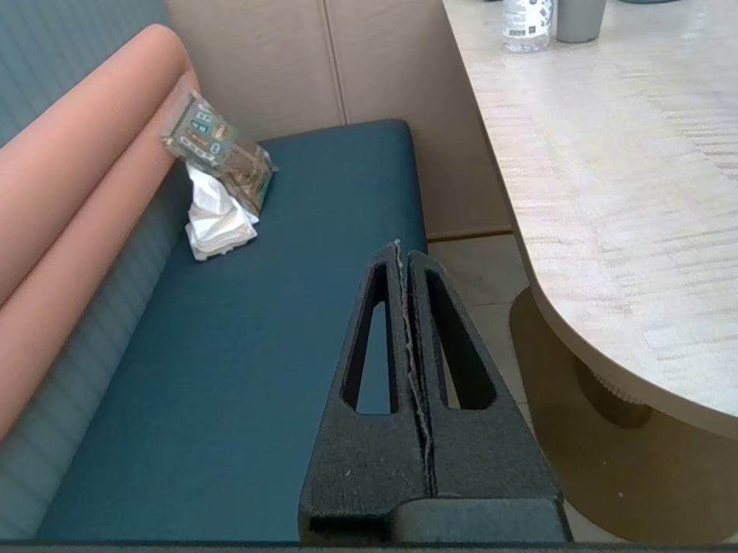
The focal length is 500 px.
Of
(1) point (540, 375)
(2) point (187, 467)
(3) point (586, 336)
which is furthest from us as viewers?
(1) point (540, 375)

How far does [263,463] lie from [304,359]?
18.9cm

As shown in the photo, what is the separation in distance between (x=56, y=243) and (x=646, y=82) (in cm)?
83.9

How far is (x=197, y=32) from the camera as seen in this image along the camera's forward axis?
138.7cm

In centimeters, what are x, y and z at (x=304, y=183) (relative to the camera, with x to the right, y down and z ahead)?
(-16.2, -24.1, 127.6)

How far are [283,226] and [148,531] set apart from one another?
68.4 cm

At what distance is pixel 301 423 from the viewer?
722 mm

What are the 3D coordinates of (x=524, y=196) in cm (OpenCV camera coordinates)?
(15.1, -7.8, 48.5)

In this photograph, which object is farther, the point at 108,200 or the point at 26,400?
the point at 108,200

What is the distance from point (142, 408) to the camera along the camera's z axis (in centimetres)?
79.1

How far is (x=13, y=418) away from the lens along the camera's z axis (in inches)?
23.42

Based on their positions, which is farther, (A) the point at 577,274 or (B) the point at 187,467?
(B) the point at 187,467

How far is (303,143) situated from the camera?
146.4 centimetres

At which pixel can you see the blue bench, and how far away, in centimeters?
(231, 368), 83.0 centimeters

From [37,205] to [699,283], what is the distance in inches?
30.41

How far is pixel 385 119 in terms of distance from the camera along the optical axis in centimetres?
154.0

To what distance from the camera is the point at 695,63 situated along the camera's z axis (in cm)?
66.5

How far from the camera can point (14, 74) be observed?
0.717 meters
